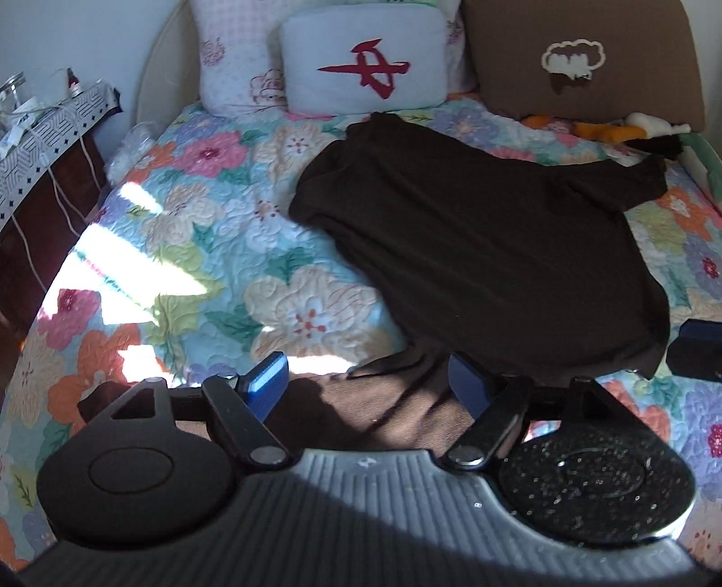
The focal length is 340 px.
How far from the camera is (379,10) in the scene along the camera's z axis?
498 mm

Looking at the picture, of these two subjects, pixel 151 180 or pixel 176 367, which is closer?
pixel 176 367

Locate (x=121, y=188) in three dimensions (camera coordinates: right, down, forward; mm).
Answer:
(-476, -177, 514)

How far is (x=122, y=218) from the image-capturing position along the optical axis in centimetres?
46.4

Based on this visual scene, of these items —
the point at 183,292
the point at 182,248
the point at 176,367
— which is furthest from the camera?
the point at 182,248

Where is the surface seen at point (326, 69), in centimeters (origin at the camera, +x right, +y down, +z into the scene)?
(-7.4, -41.0, 56.5)

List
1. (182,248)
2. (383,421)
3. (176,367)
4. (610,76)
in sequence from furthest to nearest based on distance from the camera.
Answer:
(610,76)
(182,248)
(176,367)
(383,421)

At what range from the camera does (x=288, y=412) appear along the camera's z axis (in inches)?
11.45

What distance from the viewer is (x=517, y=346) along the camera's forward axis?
312 millimetres

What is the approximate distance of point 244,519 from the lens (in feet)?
0.139

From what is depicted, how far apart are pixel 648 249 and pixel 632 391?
10.74 inches

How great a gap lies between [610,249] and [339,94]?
0.557 meters

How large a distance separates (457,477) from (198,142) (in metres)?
0.729

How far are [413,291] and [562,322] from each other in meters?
0.174

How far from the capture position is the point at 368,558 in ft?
0.120

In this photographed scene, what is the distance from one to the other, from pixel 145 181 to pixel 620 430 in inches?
27.44

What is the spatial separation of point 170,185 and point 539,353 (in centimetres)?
59.9

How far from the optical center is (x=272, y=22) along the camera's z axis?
55.7cm

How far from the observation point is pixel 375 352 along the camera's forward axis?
331mm

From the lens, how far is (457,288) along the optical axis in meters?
0.357

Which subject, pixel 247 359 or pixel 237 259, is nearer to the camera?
pixel 247 359

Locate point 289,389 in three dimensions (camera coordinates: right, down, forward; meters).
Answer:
(-0.072, 0.106, 0.307)

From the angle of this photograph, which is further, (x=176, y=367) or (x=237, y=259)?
(x=237, y=259)
